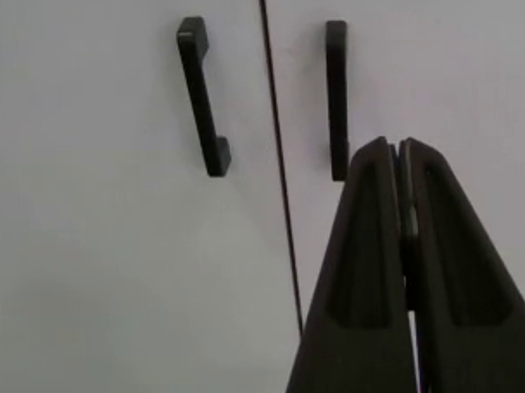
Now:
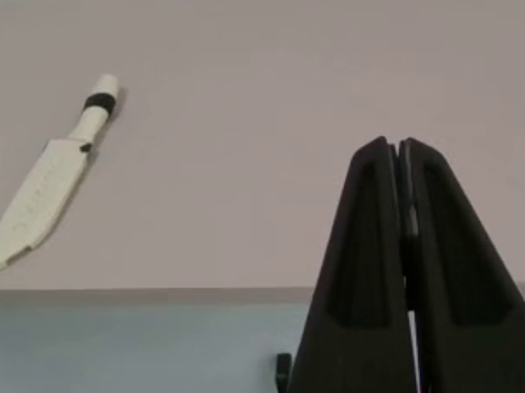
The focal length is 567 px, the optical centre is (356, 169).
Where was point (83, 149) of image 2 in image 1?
out of view
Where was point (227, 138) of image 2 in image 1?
out of view
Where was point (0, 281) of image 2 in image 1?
out of view
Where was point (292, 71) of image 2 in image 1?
out of view
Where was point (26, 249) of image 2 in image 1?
out of view
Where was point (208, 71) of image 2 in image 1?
out of view
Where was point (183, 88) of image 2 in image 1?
out of view
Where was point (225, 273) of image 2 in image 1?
out of view
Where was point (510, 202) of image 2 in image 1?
out of view
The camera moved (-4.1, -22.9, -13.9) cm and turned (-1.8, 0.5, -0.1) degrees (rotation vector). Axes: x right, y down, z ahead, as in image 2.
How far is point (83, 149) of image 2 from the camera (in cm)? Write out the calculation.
Same point in image 1: out of view, so can't triangulate
Depth by eye ~ 45.9 cm
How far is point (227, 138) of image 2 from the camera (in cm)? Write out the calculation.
Same point in image 1: out of view, so can't triangulate
Depth by eye ~ 46.5 cm
